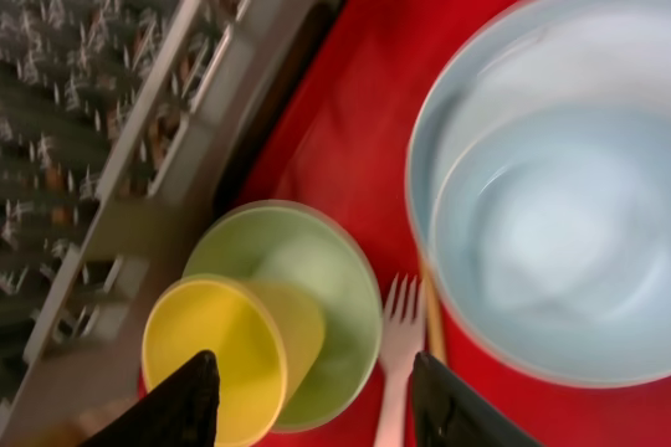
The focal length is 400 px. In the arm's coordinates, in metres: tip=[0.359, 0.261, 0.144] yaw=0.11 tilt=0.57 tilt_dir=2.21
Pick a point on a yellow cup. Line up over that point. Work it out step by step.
Yellow cup: at (277, 324)
Spot straight below the gripper: (392, 296)
Error right in the picture ≈ -0.039 m
Error up in the picture ≈ -0.005 m
Picture right, in the arm's axes = (cos(yaw), sin(yaw)) = (cos(0.11), sin(0.11)) = (0.994, 0.110)
Picture up, in the arm's axes = (-sin(yaw), cos(yaw)) = (-0.110, 0.994)
Move = error right · picture right + error up · picture up = -0.039 · (0.994, 0.110) + (-0.005) · (-0.110, 0.994) = (-0.038, -0.009) m
Goal = tip + move = (0.359, 0.261) + (-0.038, -0.009) = (0.321, 0.252) m
Distance to move = √((-0.038)² + (-0.009)²) = 0.039 m
Lined up already (within 0.02 m)? 0.039 ≥ 0.02, so no
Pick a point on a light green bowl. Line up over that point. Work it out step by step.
Light green bowl: at (275, 241)
Spot straight below the gripper: (392, 296)
Error right in the picture ≈ -0.070 m
Error up in the picture ≈ 0.032 m
Picture right, in the arm's axes = (cos(yaw), sin(yaw)) = (cos(0.11), sin(0.11)) = (0.994, 0.110)
Picture up, in the arm's axes = (-sin(yaw), cos(yaw)) = (-0.110, 0.994)
Move = error right · picture right + error up · picture up = -0.070 · (0.994, 0.110) + 0.032 · (-0.110, 0.994) = (-0.073, 0.024) m
Goal = tip + move = (0.359, 0.261) + (-0.073, 0.024) = (0.286, 0.285) m
Distance to move = √((-0.073)² + 0.024²) = 0.077 m
Lined up already (within 0.02 m)? 0.077 ≥ 0.02, so no
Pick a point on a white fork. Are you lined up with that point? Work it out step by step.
White fork: at (405, 323)
Spot straight below the gripper: (392, 296)
Error right in the picture ≈ 0.007 m
Error up in the picture ≈ -0.015 m
Picture right, in the arm's axes = (cos(yaw), sin(yaw)) = (cos(0.11), sin(0.11)) = (0.994, 0.110)
Picture up, in the arm's axes = (-sin(yaw), cos(yaw)) = (-0.110, 0.994)
Move = error right · picture right + error up · picture up = 0.007 · (0.994, 0.110) + (-0.015) · (-0.110, 0.994) = (0.009, -0.014) m
Goal = tip + move = (0.359, 0.261) + (0.009, -0.014) = (0.368, 0.247) m
Distance to move = √(0.009² + (-0.014)²) = 0.017 m
Lined up (within 0.02 m)? 0.017 < 0.02, so yes
